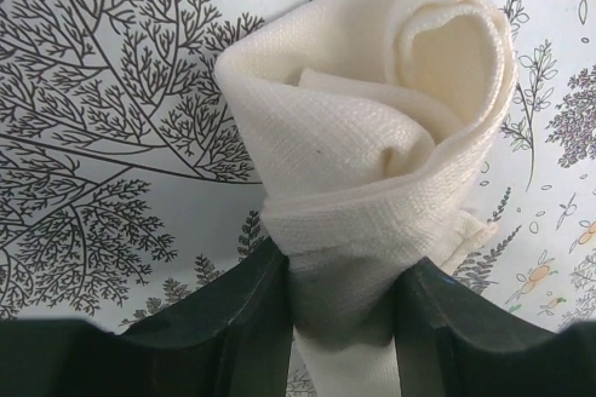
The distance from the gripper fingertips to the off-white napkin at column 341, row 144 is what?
approximately 0.053 m
